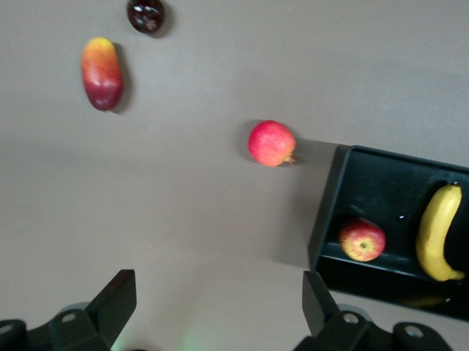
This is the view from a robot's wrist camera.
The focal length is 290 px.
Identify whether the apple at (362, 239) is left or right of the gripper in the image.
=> right
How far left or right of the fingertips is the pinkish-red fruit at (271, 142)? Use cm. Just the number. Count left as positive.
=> -6.5
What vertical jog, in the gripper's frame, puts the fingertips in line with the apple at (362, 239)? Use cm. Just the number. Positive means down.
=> 6.8
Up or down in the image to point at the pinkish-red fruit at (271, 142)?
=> up
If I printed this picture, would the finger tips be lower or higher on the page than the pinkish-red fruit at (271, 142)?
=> lower
